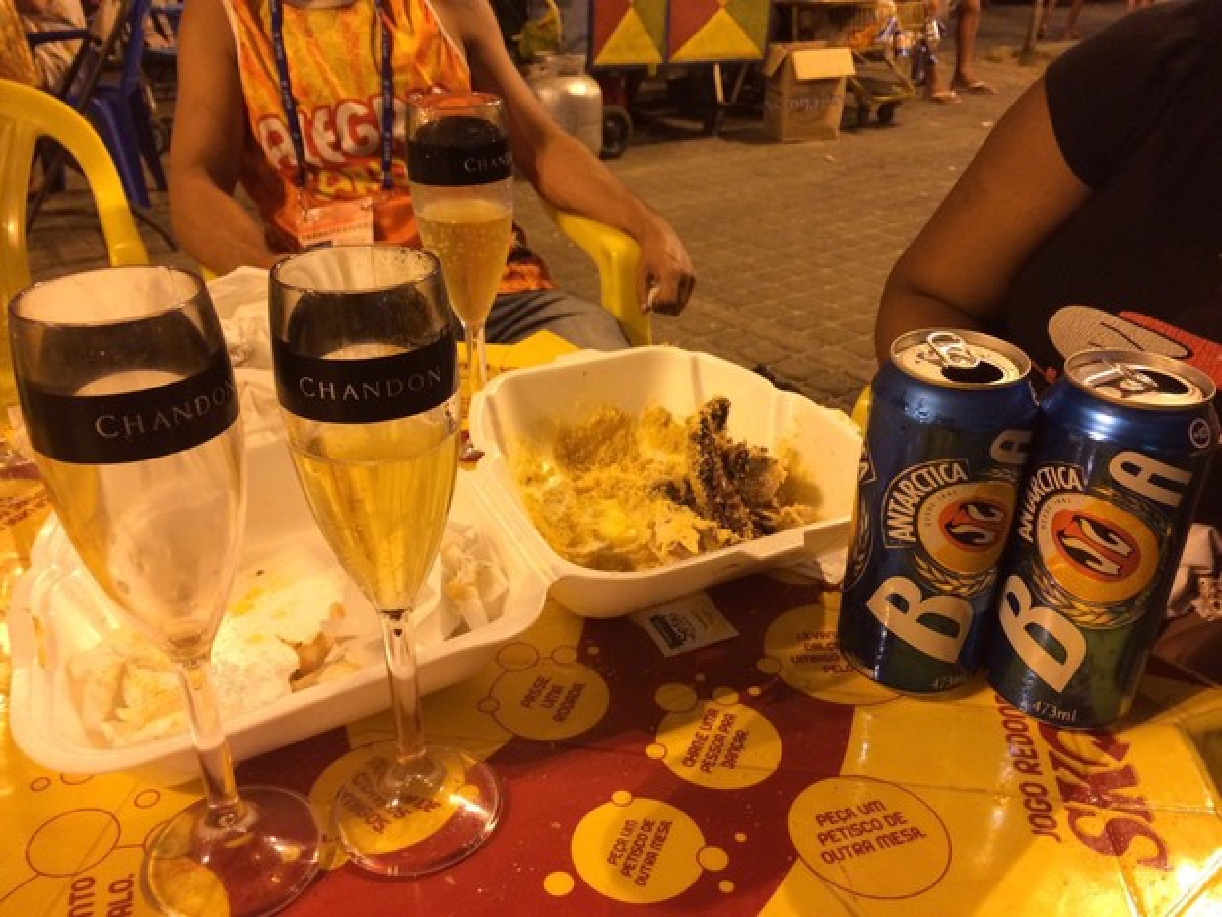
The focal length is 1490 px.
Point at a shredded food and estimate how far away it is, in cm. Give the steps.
Position in the image: (651, 490)
Endpoints: (517, 482), (813, 509)
Apparent size = √((813 − 517)² + (509 − 482)²) = 297 px
Physical size ≈ 13.4 cm
Depth = focal length × physical size / apparent size = 1490 × 13.4 / 297 = 67.2 cm
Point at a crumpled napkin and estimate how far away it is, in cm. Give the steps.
Position in the image: (249, 344)
Endpoints: (237, 269), (263, 428)
Apparent size = √((263 − 237)² + (428 − 269)²) = 161 px
Physical size ≈ 8.3 cm
Depth = focal length × physical size / apparent size = 1490 × 8.3 / 161 = 76.8 cm
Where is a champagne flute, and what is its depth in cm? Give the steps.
Position in the image: (383, 517)
Endpoints: (353, 245), (424, 872)
Apparent size = √((424 − 353)² + (872 − 245)²) = 631 px
Physical size ≈ 21.2 cm
Depth = focal length × physical size / apparent size = 1490 × 21.2 / 631 = 50.1 cm
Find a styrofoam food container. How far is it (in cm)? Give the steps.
Position in the image: (677, 395)
Endpoints: (472, 434), (854, 486)
Apparent size = √((854 − 472)² + (486 − 434)²) = 386 px
Physical size ≈ 19.1 cm
Depth = focal length × physical size / apparent size = 1490 × 19.1 / 386 = 73.7 cm
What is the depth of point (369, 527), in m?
0.503
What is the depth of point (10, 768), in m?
0.568
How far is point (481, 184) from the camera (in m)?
0.749
